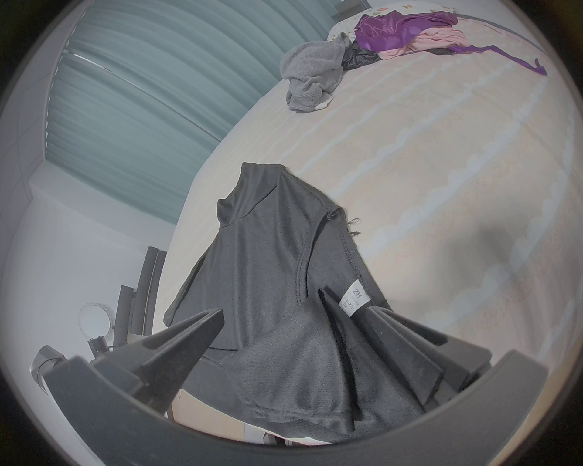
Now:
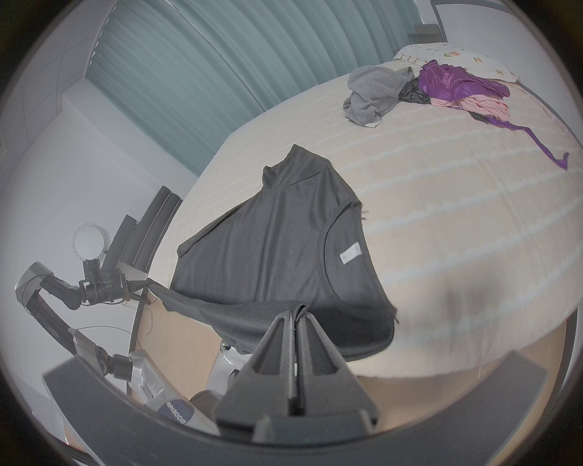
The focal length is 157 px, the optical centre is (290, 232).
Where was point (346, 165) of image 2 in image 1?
[306, 163]
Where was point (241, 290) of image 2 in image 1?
[225, 370]
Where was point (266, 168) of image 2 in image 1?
[220, 202]
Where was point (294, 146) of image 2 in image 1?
[244, 164]
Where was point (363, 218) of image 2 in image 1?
[355, 233]
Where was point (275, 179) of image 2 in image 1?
[232, 212]
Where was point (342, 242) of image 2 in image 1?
[333, 284]
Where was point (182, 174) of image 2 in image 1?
[165, 229]
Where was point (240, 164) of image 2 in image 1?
[202, 205]
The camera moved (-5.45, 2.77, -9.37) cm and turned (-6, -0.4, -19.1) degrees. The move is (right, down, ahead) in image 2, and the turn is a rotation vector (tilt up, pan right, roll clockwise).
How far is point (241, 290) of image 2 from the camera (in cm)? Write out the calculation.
In image 1: (225, 370)
Lens distortion: too large to triangulate
Depth by eye ≈ 28.4 cm
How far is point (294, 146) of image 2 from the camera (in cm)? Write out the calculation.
In image 1: (244, 164)
Lens distortion: too large to triangulate
Depth by eye ≈ 42.0 cm
